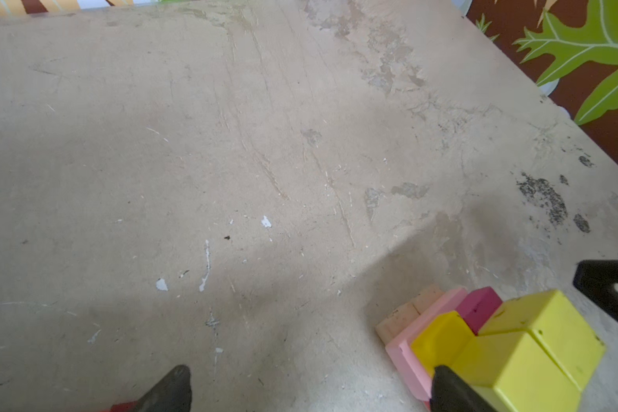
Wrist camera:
[request] If the image centre were the origin and the x-axis pointed right, would the magenta brick at (x=481, y=305)'s x value be negative or positive?
[reply] Positive
[request] From the camera's view, which way would the yellow brick at (x=440, y=340) have to be slid to move it toward the gripper, left or right?
[reply] Left
